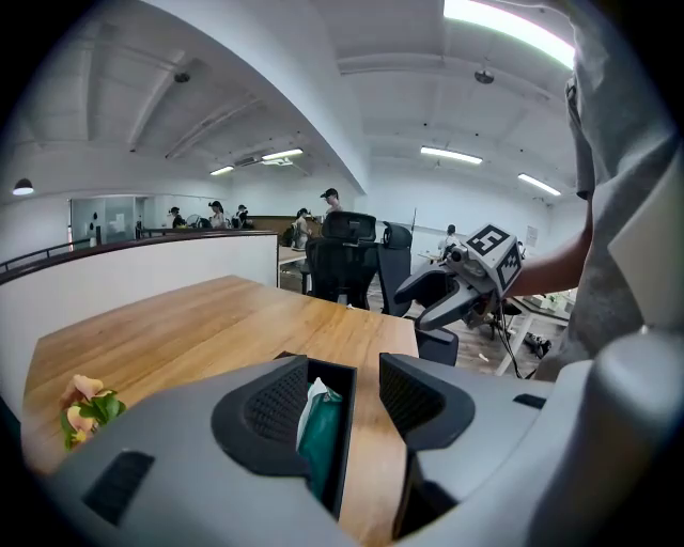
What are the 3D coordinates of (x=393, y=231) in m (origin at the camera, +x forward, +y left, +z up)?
(0.947, -0.318, 0.267)

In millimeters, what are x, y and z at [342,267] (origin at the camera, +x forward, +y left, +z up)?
(1056, -3, 45)

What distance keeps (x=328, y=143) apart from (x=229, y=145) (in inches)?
159.74

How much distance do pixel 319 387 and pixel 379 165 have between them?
491.4 centimetres

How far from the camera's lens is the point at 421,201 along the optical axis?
374.6cm

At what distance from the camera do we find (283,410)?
77 mm

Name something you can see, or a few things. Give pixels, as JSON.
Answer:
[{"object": "low white partition wall", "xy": [139, 274]}, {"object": "pack", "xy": [316, 441]}]

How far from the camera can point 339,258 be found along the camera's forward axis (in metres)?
1.013

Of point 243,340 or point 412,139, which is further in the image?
point 412,139

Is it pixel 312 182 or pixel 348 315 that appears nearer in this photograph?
pixel 348 315

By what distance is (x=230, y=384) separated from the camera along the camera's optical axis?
0.062 metres

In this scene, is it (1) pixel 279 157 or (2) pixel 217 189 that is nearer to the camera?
(1) pixel 279 157

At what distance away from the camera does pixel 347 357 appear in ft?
1.256

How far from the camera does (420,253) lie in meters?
4.041

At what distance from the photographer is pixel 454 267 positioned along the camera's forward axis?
0.231 metres

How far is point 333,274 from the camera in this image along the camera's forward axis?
3.558 ft

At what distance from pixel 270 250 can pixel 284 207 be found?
4.321m

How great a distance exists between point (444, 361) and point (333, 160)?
2821 mm
